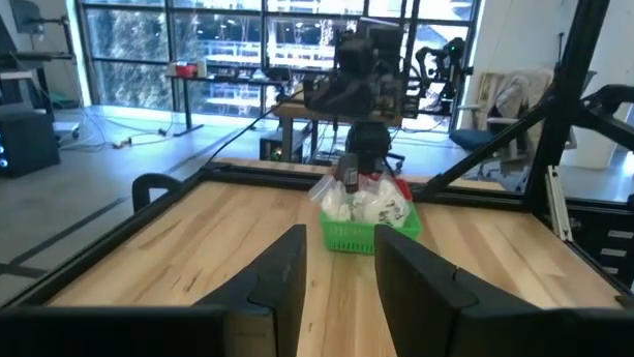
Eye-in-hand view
please estimate depth for the spot at 188,143
I need it in m. Round it. Answer: 4.2 meters
Work out how far the sachet tray near 366,232 is from the camera's viewpoint. I need it in m. Round it. Answer: 0.5 meters
i need the depth for the spot at 46,260
I need it in m. Round it. Answer: 1.8 meters
Is it more than 0.19 meters from the camera to the spot at 167,276? Answer: yes
how far is it the sachet tray near 366,232 to the spot at 546,120
I need it in m. Round it. Answer: 0.4 meters
Tell me the distance from the camera to the spot at 546,120. I need it in m. Round it. Answer: 0.6 meters
Please determine whether the spot at 442,26 is closer to the camera than the spot at 541,77. Answer: no
